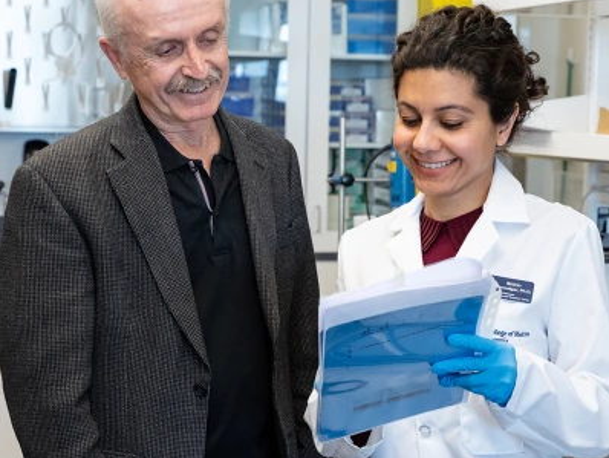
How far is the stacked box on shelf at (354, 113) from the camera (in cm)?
529.3
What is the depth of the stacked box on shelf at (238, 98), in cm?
518.8
